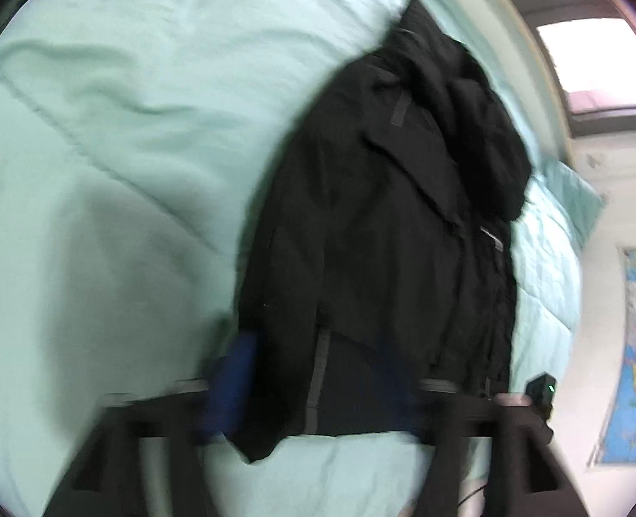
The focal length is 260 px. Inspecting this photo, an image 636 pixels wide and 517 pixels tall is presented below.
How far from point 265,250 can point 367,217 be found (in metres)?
0.085

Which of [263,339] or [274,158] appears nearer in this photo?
[263,339]

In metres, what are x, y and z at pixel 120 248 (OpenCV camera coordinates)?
(-0.096, -0.005, 0.101)

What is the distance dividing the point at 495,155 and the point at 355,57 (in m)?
0.210

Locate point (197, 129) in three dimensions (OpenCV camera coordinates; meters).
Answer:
(-0.071, -0.076, 0.129)

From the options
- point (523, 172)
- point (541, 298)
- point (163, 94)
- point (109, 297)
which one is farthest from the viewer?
point (541, 298)

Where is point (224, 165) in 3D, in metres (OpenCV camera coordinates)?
(-0.053, -0.053, 0.138)

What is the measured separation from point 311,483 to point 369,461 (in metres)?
0.063

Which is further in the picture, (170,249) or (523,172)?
(523,172)

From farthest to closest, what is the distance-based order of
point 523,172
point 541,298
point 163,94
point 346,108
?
point 541,298, point 523,172, point 346,108, point 163,94

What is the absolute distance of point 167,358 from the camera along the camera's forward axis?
4.33 inches

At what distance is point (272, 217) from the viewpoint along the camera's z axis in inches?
5.49

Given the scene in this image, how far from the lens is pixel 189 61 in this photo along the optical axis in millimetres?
124

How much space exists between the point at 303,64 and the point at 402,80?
0.125 m

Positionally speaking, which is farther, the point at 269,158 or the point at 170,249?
the point at 269,158

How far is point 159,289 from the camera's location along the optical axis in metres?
0.112

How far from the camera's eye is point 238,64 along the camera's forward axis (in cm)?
14.4

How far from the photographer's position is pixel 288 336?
0.125 metres

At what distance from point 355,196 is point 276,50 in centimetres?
14.1

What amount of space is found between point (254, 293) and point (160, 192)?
7.4cm

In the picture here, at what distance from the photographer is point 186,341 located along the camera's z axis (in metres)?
0.117

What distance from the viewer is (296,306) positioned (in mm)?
130

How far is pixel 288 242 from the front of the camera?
0.137 m
